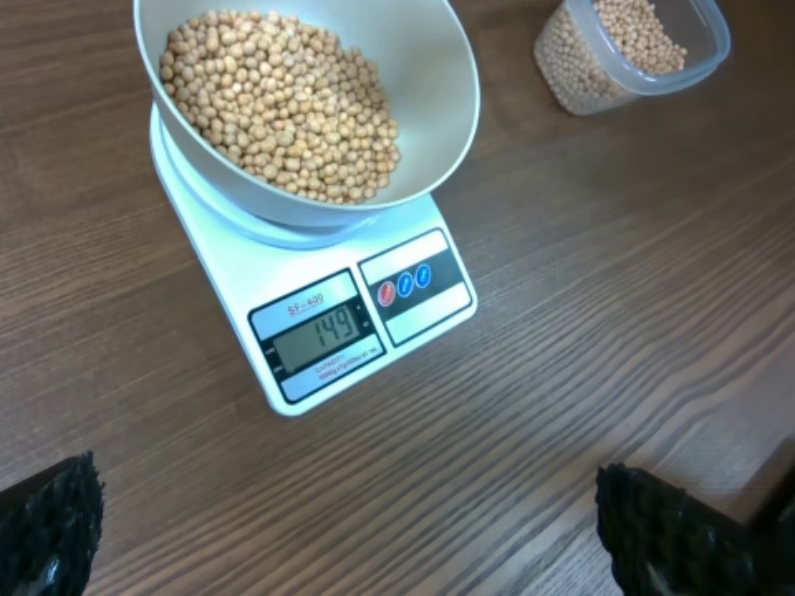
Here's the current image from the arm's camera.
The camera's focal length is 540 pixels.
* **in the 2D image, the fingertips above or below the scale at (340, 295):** below
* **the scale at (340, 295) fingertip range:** 216 millimeters
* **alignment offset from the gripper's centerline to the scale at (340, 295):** left by 12 millimeters / down by 61 millimeters
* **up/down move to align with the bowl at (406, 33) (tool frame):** up by 74 millimeters
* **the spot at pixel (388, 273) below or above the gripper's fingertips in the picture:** above
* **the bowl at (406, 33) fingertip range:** 280 millimeters
